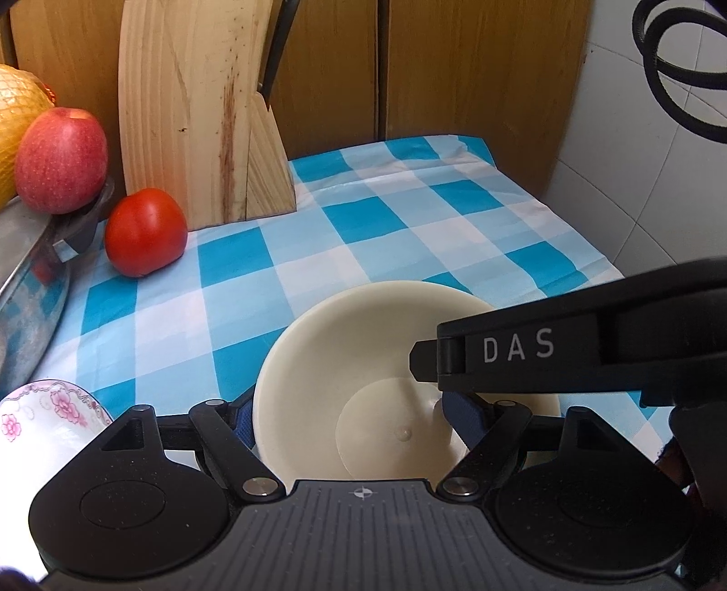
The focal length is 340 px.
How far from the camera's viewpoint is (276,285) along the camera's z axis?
22.7cm

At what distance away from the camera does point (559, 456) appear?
64mm

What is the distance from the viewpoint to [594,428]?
0.074 m

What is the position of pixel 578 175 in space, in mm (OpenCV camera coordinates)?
(392, -238, 492)

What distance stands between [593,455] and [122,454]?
112 millimetres

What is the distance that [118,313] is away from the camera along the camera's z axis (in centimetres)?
20.9

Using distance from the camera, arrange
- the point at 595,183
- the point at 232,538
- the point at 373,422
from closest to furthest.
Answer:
the point at 232,538 → the point at 373,422 → the point at 595,183

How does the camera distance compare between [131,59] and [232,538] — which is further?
[131,59]

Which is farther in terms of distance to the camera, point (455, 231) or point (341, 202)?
point (341, 202)

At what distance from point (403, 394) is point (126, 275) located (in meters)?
0.221

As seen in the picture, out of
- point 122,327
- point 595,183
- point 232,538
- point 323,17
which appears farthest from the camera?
point 595,183

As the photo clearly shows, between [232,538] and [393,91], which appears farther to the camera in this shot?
[393,91]

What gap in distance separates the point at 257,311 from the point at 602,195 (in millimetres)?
578

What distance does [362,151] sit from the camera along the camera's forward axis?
36.1cm

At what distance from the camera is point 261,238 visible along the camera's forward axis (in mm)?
262

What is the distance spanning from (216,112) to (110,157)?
114 millimetres

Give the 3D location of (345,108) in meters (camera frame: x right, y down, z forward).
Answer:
(-0.018, -0.220, 0.332)

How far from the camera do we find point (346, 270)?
237mm

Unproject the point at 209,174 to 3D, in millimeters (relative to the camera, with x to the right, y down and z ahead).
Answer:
(-123, -107, 240)

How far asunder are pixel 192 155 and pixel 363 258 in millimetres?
159

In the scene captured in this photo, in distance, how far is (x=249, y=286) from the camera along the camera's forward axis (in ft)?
0.742

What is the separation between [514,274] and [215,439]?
22.8 centimetres

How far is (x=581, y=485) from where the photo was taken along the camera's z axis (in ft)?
0.172
